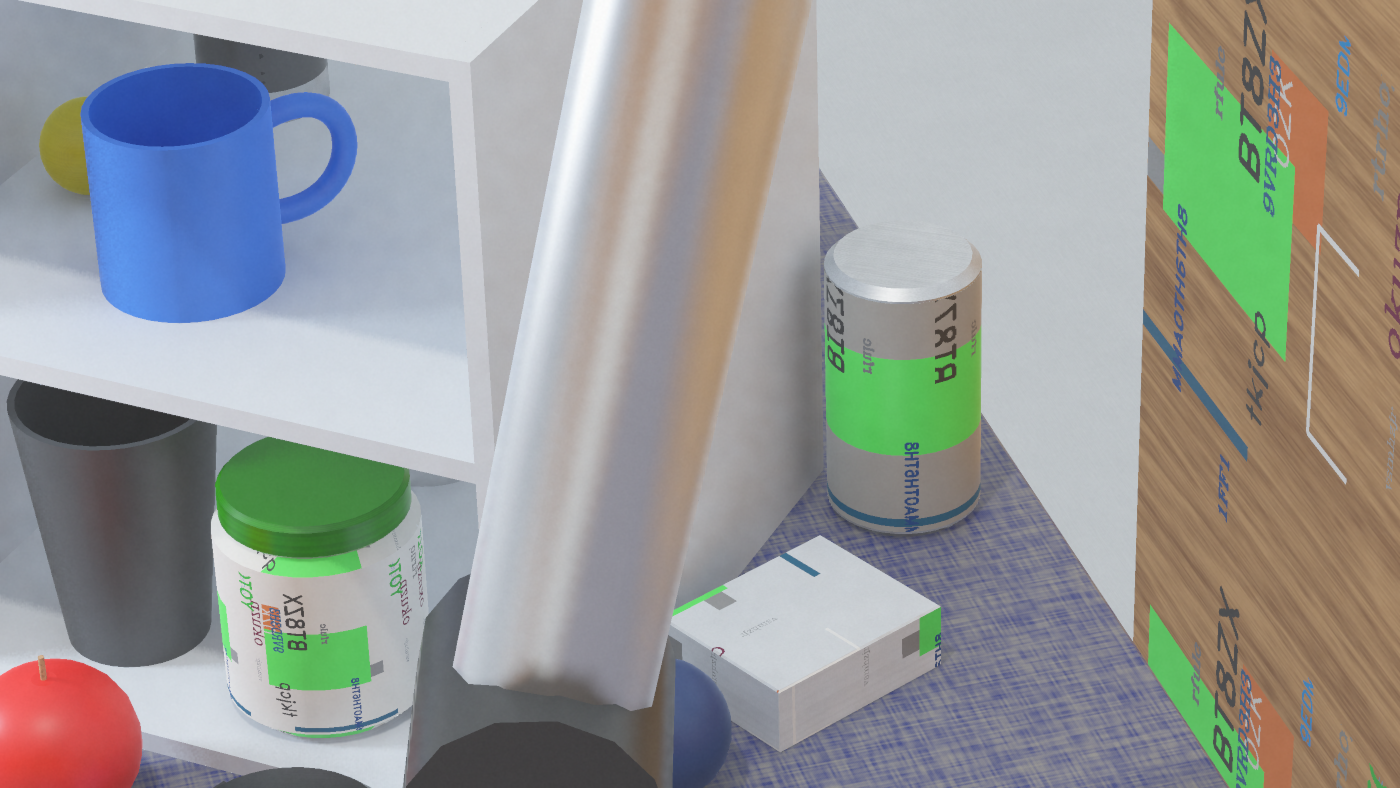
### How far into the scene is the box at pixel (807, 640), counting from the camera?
About 1.68 m from the camera.

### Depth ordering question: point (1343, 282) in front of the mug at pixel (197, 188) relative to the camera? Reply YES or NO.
NO

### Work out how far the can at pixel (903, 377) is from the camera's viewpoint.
Depth: 1.75 m.

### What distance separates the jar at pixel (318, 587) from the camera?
About 1.62 m from the camera.

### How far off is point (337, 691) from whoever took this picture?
The camera is 1.65 m from point (337, 691).

